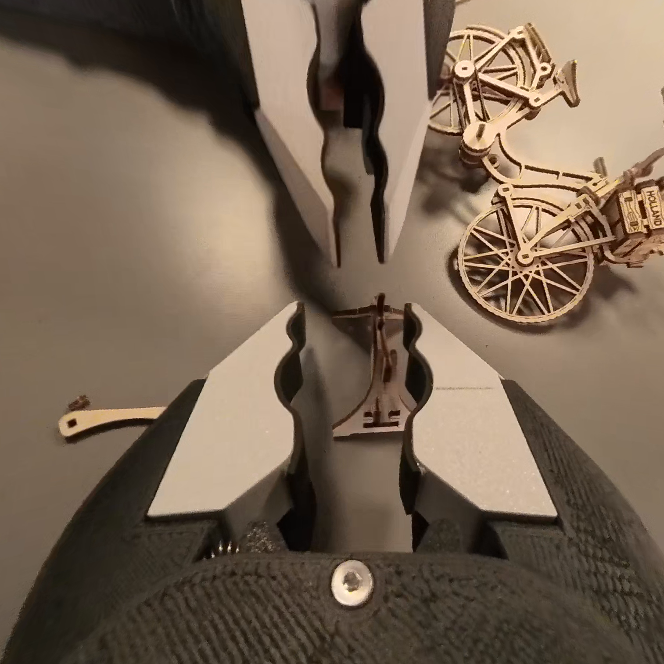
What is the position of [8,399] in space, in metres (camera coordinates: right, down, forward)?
(-0.131, 0.028, 0.155)

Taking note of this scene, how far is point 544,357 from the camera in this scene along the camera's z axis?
0.165 meters

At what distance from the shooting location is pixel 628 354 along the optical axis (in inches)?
6.54

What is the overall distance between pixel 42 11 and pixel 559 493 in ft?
1.281

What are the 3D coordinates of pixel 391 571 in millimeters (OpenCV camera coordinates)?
(9, 35, 50)

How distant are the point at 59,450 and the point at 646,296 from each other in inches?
11.35

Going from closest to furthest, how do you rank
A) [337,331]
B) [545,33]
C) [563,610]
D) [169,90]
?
[563,610]
[337,331]
[169,90]
[545,33]

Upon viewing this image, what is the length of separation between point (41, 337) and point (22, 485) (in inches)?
2.42

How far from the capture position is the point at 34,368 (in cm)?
16.0

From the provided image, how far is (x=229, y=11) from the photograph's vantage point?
13.0cm

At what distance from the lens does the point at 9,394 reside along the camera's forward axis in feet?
0.511

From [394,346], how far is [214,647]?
133 millimetres

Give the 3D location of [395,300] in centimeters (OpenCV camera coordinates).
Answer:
(3.4, -1.6, 17.7)

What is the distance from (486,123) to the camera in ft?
0.603

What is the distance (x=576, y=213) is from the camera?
17.2 cm

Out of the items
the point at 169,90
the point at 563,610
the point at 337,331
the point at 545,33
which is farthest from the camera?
the point at 545,33

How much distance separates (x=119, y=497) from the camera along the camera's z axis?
68 mm

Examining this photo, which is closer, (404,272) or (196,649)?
(196,649)

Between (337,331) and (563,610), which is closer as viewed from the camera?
(563,610)

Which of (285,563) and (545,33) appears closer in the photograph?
(285,563)

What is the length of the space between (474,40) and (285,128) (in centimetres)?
16.3

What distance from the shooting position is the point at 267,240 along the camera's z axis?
19.0 centimetres

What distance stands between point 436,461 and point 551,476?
0.072ft
